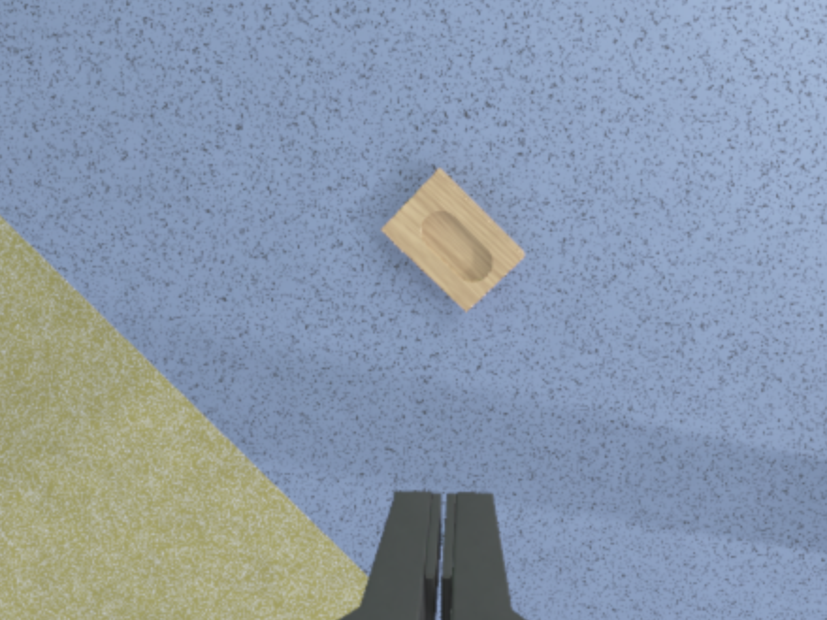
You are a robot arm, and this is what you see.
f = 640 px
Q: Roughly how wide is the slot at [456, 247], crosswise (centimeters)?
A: Roughly 2.6 cm.
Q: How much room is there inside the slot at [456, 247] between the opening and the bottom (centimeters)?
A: Roughly 0.6 cm.
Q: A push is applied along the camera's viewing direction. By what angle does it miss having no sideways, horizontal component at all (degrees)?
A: Roughly 20°.
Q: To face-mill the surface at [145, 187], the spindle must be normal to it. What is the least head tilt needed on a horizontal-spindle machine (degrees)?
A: Roughly 90°.
